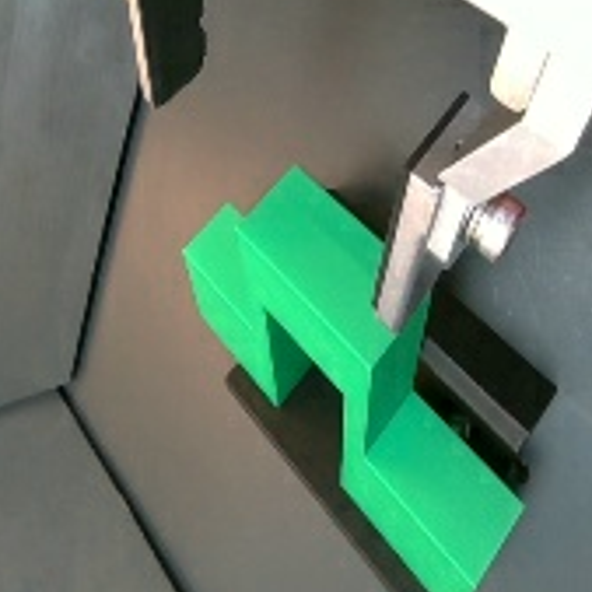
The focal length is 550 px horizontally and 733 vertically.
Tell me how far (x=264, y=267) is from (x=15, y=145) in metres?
0.24

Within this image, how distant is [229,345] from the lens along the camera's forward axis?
27.7 centimetres

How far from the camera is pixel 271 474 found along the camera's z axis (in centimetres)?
31.8

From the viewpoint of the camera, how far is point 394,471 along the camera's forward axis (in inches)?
8.25

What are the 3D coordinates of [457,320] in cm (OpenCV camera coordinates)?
(6.5, 0.7, 22.8)

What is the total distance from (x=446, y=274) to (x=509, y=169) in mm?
152

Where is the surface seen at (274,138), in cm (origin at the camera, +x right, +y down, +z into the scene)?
(-1.2, -6.4, 29.3)

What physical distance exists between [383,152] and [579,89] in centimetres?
17.6

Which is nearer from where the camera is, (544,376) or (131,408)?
(544,376)

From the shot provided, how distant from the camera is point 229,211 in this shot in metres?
0.27

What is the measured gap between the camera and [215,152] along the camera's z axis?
0.32 meters

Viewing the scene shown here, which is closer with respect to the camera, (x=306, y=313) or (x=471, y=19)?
(x=306, y=313)

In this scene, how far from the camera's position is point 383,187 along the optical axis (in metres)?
0.26

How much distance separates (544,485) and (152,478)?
0.26 meters

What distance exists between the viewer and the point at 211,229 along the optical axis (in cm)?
26.2

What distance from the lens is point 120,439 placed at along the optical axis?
40.0 cm

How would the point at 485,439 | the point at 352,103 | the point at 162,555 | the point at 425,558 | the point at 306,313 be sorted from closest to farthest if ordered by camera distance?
1. the point at 306,313
2. the point at 425,558
3. the point at 485,439
4. the point at 352,103
5. the point at 162,555

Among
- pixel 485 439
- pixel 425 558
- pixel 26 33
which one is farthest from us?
pixel 26 33

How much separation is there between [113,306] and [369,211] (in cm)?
21.0

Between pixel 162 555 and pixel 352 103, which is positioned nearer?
pixel 352 103

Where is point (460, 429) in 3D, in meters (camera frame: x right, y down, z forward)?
(0.069, 0.042, 0.238)

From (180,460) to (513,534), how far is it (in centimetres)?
20.8

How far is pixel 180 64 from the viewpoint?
158 millimetres
